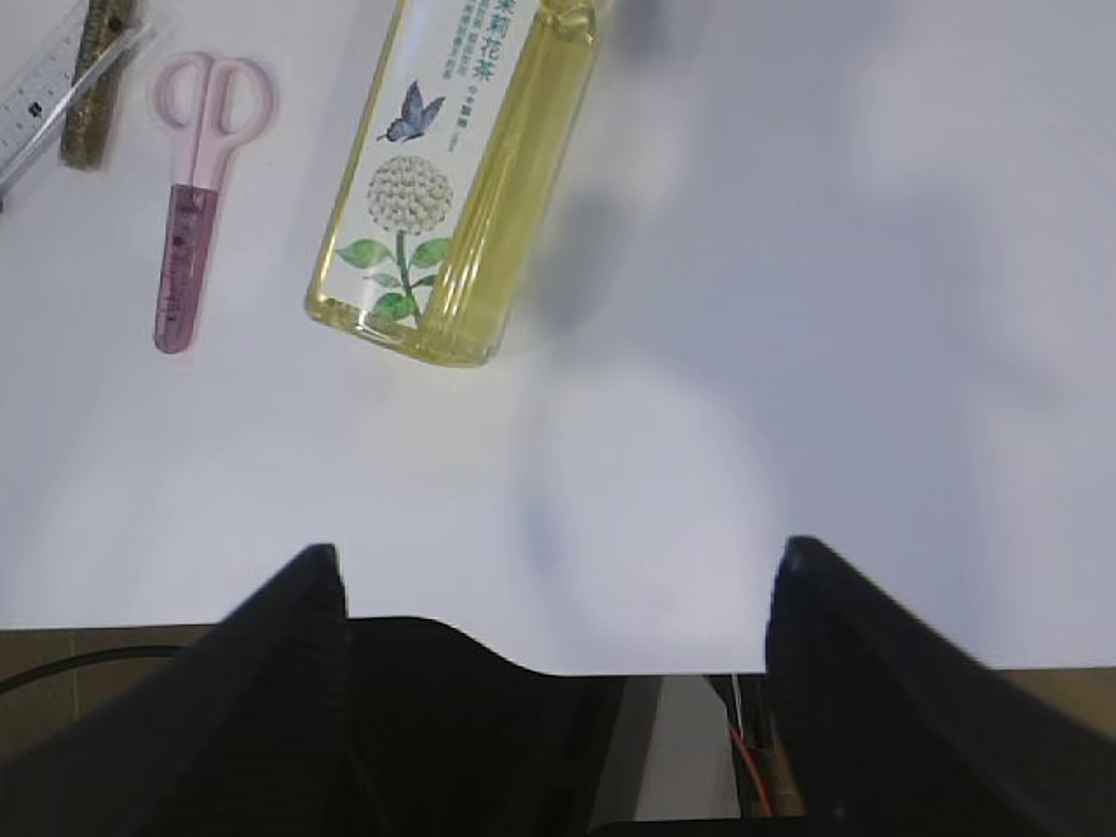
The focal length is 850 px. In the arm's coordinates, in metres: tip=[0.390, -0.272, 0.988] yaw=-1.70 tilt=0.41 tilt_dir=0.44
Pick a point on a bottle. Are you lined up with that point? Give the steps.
Bottle: at (478, 86)
Going straight down, the gripper lands at: (666, 412)
Offset right in the picture ≈ -0.055 m
Offset up in the picture ≈ 0.107 m
Picture right, in the arm's axes = (cos(yaw), sin(yaw)) = (cos(-1.70), sin(-1.70)) = (-0.129, -0.992)
Picture up, in the arm's axes = (-sin(yaw), cos(yaw)) = (0.992, -0.129)
Move = offset right × picture right + offset up × picture up = -0.055 × (-0.129, -0.992) + 0.107 × (0.992, -0.129) = (0.113, 0.041) m
Target = tip + move = (0.390, -0.272) + (0.113, 0.041) = (0.503, -0.231) m
Length of the move = √(0.113² + 0.041²) = 0.120 m
Lined up (within 0.02 m)? 0.120 ≥ 0.02, so no
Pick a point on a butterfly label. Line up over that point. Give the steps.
Butterfly label: at (455, 51)
Going straight down, the gripper lands at: (666, 412)
Offset right in the picture ≈ -0.063 m
Offset up in the picture ≈ 0.118 m
Picture right, in the arm's axes = (cos(yaw), sin(yaw)) = (cos(-1.70), sin(-1.70)) = (-0.129, -0.992)
Picture up, in the arm's axes = (-sin(yaw), cos(yaw)) = (0.992, -0.129)
Move = offset right × picture right + offset up × picture up = -0.063 × (-0.129, -0.992) + 0.118 × (0.992, -0.129) = (0.125, 0.047) m
Target = tip + move = (0.390, -0.272) + (0.125, 0.047) = (0.515, -0.225) m
Length of the move = √(0.125² + 0.047²) = 0.134 m
Already lined up (within 0.02 m)? 0.134 ≥ 0.02, so no
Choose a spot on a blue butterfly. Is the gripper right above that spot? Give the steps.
Blue butterfly: at (415, 117)
Going straight down, the gripper lands at: (666, 412)
Offset right in the picture ≈ -0.076 m
Offset up in the picture ≈ 0.098 m
Picture right, in the arm's axes = (cos(yaw), sin(yaw)) = (cos(-1.70), sin(-1.70)) = (-0.129, -0.992)
Picture up, in the arm's axes = (-sin(yaw), cos(yaw)) = (0.992, -0.129)
Move = offset right × picture right + offset up × picture up = -0.076 × (-0.129, -0.992) + 0.098 × (0.992, -0.129) = (0.107, 0.063) m
Target = tip + move = (0.390, -0.272) + (0.107, 0.063) = (0.497, -0.209) m
Length of the move = √(0.107² + 0.063²) = 0.124 m
Lined up (within 0.02 m)? 0.124 ≥ 0.02, so no
